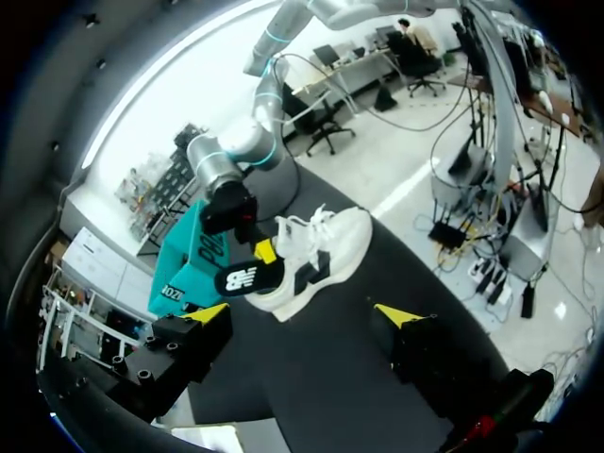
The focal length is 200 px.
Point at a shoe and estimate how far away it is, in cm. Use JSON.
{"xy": [322, 250], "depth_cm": 35.3}
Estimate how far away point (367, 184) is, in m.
1.608
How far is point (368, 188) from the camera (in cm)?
157.4
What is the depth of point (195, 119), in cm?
238.3
